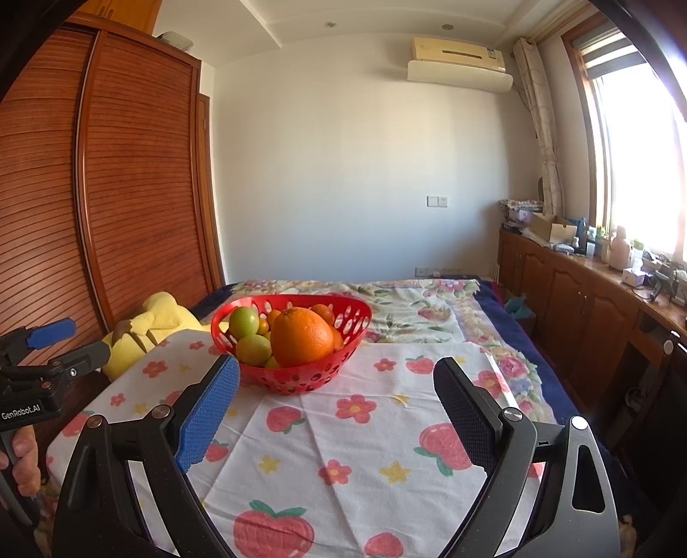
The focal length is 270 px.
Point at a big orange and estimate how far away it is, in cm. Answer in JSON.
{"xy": [301, 338], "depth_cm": 29.5}
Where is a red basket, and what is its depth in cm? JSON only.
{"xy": [351, 312], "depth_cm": 44.8}
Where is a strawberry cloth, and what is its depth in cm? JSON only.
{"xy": [359, 465], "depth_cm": 24.4}
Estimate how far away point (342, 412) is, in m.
0.329
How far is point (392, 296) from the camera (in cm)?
133.2
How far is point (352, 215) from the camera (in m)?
2.104
